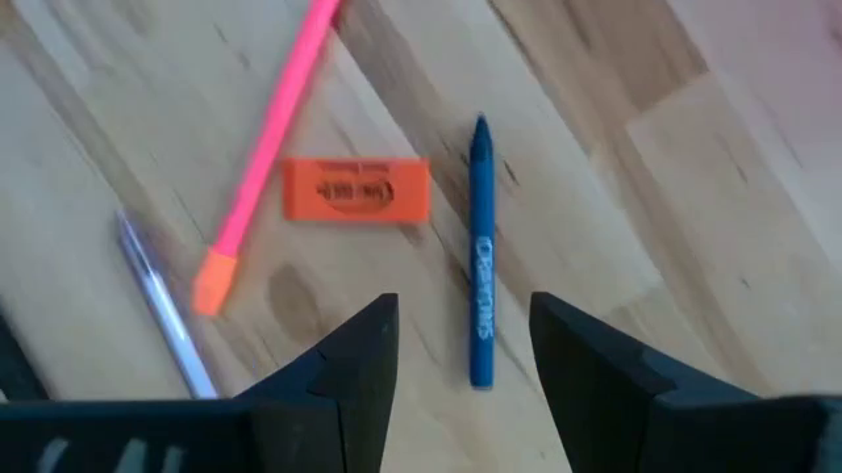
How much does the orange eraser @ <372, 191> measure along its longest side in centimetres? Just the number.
5.0

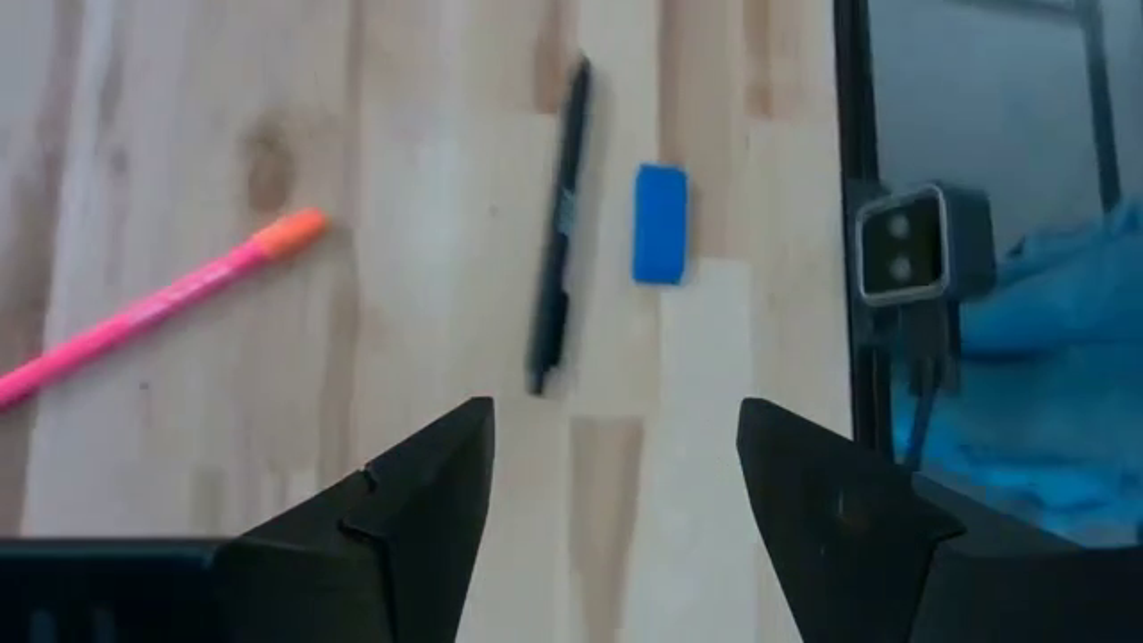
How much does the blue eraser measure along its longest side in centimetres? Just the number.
5.1

